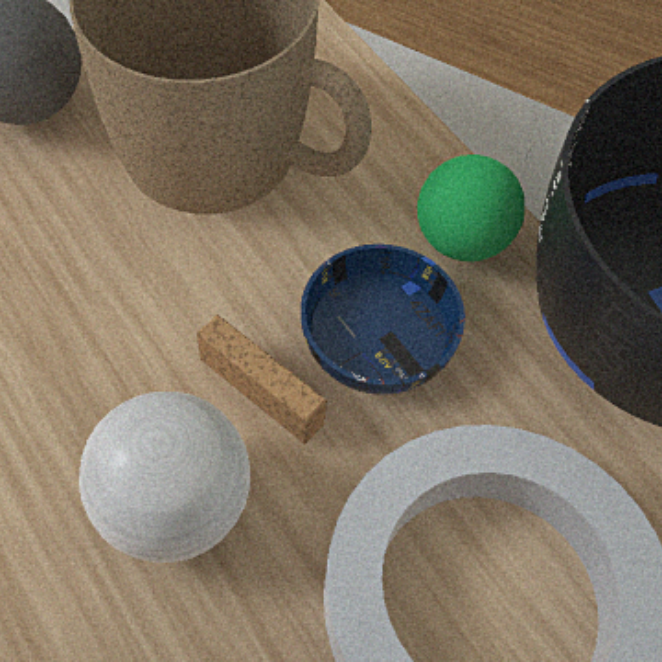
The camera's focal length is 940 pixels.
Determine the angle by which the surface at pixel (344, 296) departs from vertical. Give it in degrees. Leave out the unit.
90

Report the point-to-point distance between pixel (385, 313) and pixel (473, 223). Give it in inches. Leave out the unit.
1.9

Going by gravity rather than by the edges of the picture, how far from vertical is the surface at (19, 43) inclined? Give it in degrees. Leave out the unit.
53

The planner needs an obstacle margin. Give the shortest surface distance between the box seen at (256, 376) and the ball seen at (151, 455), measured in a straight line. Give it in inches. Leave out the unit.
0.8

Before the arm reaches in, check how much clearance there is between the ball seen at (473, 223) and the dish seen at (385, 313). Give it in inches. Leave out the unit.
0.3

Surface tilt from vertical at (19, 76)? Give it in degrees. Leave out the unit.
27

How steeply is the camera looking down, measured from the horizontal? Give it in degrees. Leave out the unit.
60

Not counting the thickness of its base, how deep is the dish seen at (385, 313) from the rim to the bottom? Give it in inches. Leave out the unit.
0.5

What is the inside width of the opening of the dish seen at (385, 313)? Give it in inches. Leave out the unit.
2.3

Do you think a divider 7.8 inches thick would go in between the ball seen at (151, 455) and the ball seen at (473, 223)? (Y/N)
N.

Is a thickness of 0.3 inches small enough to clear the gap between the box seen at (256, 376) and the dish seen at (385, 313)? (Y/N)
Y.

